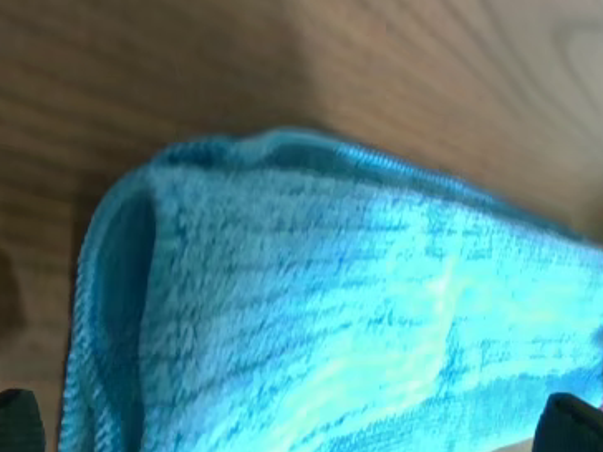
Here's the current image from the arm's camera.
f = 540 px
Distance the end effector must still advance to come level with the blue cloth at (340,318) (cm)?
Answer: 5.2
Which way, and how far, should the hand shift sideways to be centered on the blue cloth (cm)? Count right as positive.
Answer: 1.6
